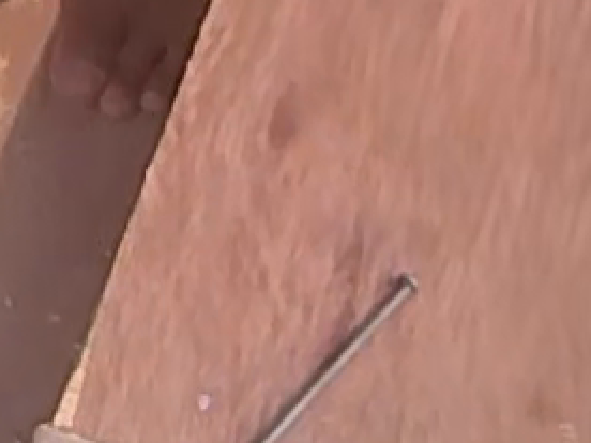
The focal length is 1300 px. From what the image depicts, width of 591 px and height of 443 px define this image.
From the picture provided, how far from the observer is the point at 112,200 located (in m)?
0.550

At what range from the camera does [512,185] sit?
36.0cm

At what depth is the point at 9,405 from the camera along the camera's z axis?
52.2 centimetres

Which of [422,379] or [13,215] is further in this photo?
[13,215]

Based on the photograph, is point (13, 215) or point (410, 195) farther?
point (13, 215)

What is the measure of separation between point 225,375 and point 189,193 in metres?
0.051

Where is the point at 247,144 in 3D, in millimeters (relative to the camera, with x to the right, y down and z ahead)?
(-13, -21, 358)

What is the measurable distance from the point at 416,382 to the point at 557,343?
0.040 meters

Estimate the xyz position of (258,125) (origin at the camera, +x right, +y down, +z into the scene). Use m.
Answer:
(-0.010, -0.027, 0.359)

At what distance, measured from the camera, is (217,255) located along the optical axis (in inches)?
13.75

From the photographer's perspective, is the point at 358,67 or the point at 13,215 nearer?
the point at 358,67

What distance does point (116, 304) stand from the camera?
34.4 cm

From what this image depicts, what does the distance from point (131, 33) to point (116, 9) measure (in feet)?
0.044

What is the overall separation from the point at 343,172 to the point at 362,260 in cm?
2.6

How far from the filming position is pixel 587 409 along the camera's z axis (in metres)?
0.341

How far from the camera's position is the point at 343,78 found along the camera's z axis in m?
0.367

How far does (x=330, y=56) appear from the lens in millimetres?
368

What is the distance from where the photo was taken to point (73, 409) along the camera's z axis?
33.5 centimetres

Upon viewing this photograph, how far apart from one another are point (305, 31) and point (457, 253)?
0.251 ft

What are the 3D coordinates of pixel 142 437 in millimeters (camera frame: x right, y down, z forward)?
(-40, 56, 334)

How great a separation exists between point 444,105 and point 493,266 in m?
0.048
